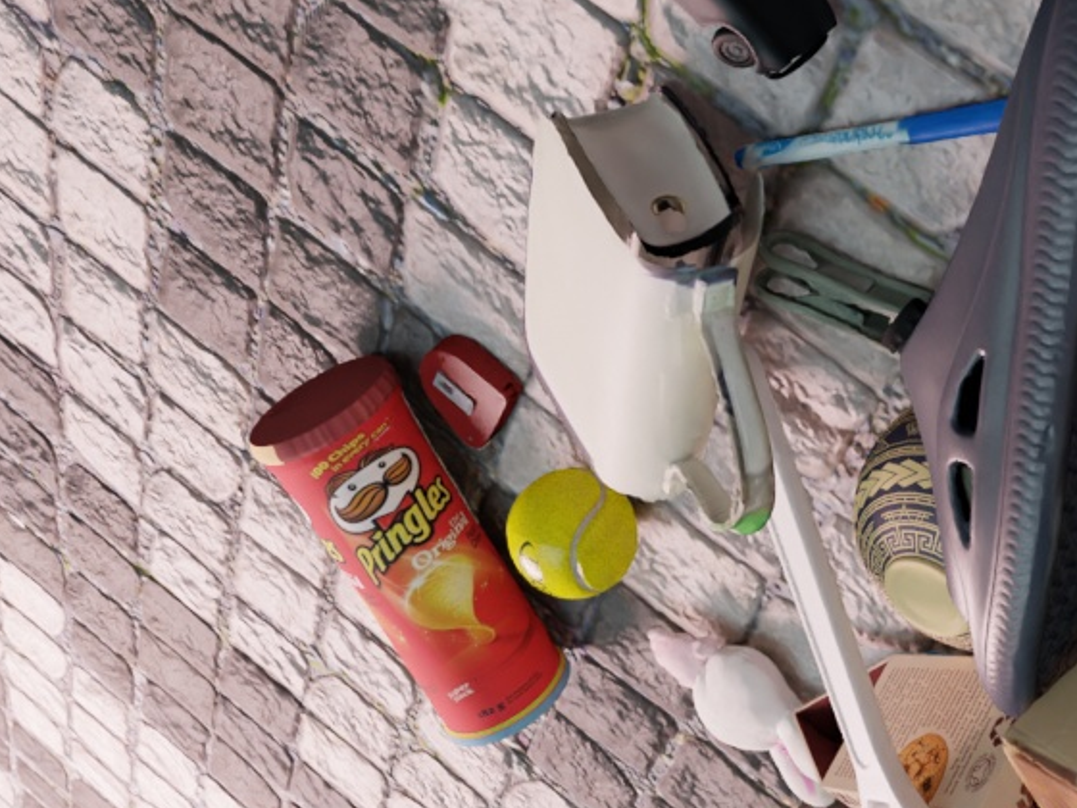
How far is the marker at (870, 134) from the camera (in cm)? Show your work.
Opposite edges: (737, 162), (1003, 113)
Real span parallel to the image plane ≈ 10.1 cm
Span in the image = √((1003 - 737)² + (162 - 113)²) = 270 px
Focal length ≈ 1760 px
Depth = focal length × real span / span in the image = 1760 × 10.1 / 270 = 65.8 cm
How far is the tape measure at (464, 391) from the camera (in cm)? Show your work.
Opposite edges: (428, 350), (502, 424)
Real span parallel to the image plane ≈ 5.4 cm
Span in the image = √((502 - 428)² + (424 - 350)²) = 105 px
Depth = focal length × real span / span in the image = 1760 × 5.4 / 105 = 90.5 cm
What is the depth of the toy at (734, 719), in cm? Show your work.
Opposite edges: (695, 635), (822, 807)
Real span parallel to the image plane ≈ 11.1 cm
Span in the image = √((822 - 695)² + (807 - 635)²) = 214 px
Depth = focal length × real span / span in the image = 1760 × 11.1 / 214 = 91.3 cm
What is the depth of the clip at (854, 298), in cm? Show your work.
Opposite edges: (759, 249), (921, 319)
Real span parallel to the image plane ≈ 7.1 cm
Span in the image = √((921 - 759)² + (319 - 249)²) = 176 px
Depth = focal length × real span / span in the image = 1760 × 7.1 / 176 = 71.0 cm
